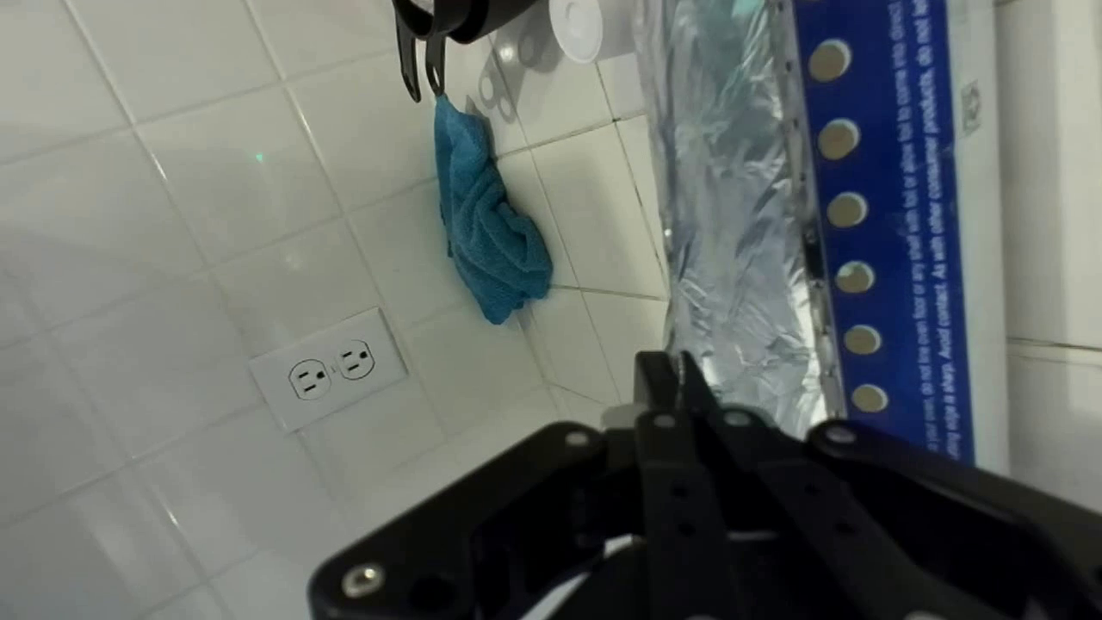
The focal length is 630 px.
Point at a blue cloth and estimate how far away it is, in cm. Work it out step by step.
Location: (495, 242)
Edges: (434, 127), (524, 302)
Size in the image = sqrt((524 - 434)**2 + (302 - 127)**2) = 197 px
Physical size ~ 16.8 cm
Distance from the camera = focal length * physical size / size in the image = 630 * 16.8 / 197 = 53.7 cm
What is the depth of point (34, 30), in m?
0.440
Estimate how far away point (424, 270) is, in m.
0.587
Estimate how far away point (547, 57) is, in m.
0.395
